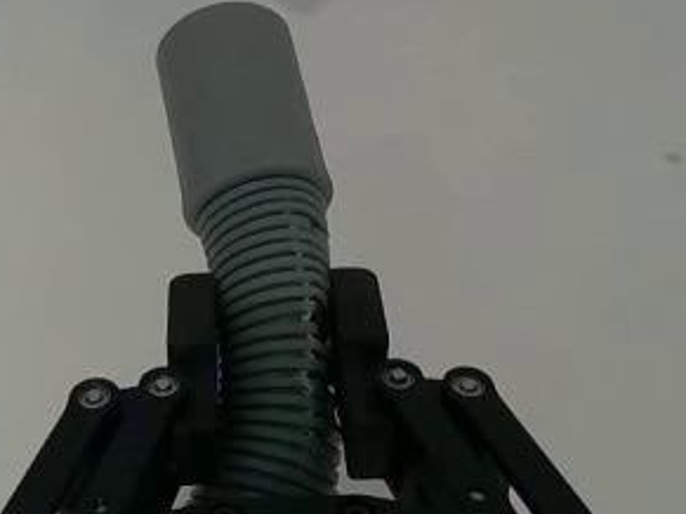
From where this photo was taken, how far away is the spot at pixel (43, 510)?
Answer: 135 mm
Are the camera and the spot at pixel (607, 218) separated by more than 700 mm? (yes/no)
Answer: No
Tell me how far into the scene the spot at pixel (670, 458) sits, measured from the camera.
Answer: 316 mm
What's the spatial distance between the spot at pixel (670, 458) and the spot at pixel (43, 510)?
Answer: 236 mm
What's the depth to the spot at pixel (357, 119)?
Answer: 417 mm
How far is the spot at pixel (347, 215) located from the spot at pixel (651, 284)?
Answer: 117 mm
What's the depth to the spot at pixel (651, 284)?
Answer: 364 mm
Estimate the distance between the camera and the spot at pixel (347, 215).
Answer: 381 mm
